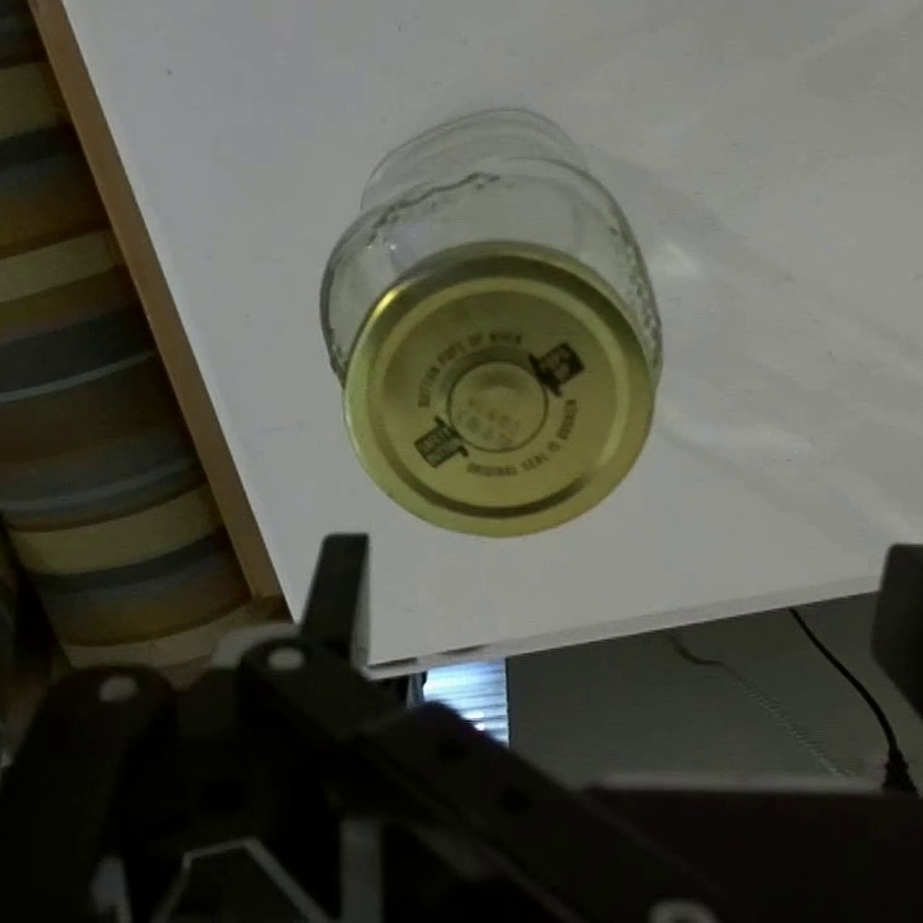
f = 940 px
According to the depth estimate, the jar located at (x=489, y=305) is 19 cm from the camera.
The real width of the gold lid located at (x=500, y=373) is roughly 6 cm.
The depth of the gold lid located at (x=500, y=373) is 20 cm.
